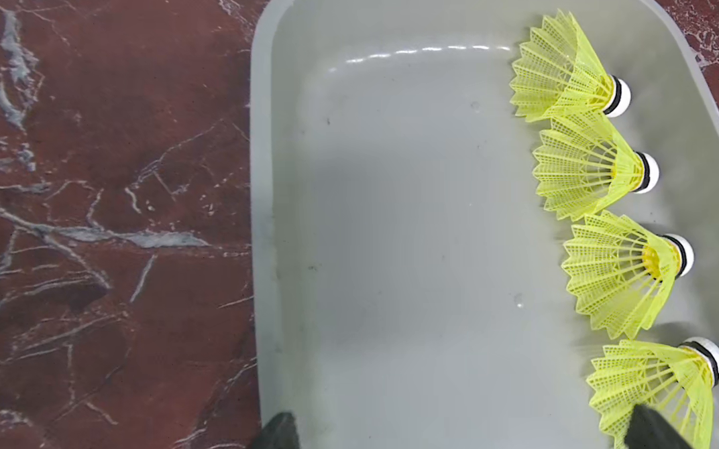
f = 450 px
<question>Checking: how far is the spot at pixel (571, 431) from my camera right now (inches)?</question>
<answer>I'd say 9.3 inches.</answer>
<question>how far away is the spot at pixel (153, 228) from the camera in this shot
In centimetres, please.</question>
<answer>Its depth is about 25.6 centimetres.</answer>
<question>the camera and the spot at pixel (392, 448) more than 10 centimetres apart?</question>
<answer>yes</answer>
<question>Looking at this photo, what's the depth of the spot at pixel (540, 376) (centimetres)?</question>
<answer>About 24.2 centimetres.</answer>
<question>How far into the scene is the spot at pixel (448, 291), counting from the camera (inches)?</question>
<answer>The spot at pixel (448, 291) sits about 9.9 inches away.</answer>
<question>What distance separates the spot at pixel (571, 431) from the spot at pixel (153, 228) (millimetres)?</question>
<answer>That's roughly 238 millimetres.</answer>
